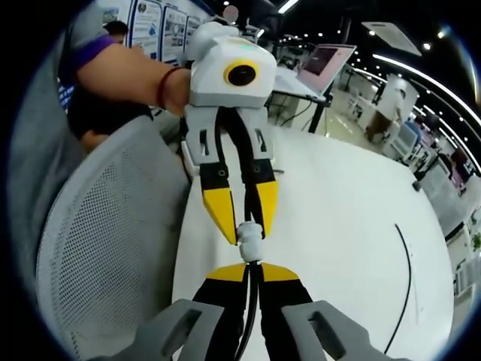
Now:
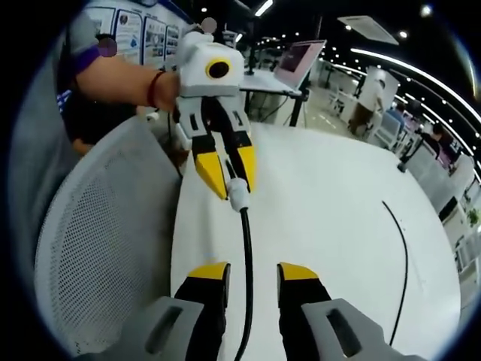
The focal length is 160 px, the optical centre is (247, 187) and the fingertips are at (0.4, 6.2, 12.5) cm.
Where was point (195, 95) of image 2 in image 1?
[209, 104]
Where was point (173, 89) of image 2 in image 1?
[184, 92]
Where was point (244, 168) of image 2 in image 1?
[261, 210]
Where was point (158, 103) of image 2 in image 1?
[167, 105]
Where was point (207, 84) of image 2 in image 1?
[224, 93]
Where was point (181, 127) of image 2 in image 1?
[187, 148]
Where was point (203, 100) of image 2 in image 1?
[219, 111]
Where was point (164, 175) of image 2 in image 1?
[172, 175]
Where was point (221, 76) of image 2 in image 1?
[244, 84]
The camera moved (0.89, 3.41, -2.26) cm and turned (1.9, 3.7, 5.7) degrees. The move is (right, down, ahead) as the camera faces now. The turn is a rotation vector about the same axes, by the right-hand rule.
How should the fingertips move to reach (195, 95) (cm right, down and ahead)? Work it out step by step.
In image 1: (209, 104)
Lens distortion: too large to triangulate
Depth ≈ 15.5 cm
Right of the camera ≈ -5.9 cm
Down from the camera ≈ -10.7 cm
Offset = (right, down, depth) - fingertips = (-5.9, -10.7, 15.5) - (0.4, 6.2, 12.5) = (-6.3, -16.9, 3.0) cm
If I closed now, would that point be between the fingertips? no
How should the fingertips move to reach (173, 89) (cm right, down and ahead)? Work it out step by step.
In image 1: (184, 92)
Lens distortion: too large to triangulate
Depth ≈ 17.1 cm
Right of the camera ≈ -10.0 cm
Down from the camera ≈ -13.5 cm
Offset = (right, down, depth) - fingertips = (-10.0, -13.5, 17.1) - (0.4, 6.2, 12.5) = (-10.4, -19.7, 4.6) cm
If I closed now, would that point be between the fingertips? no
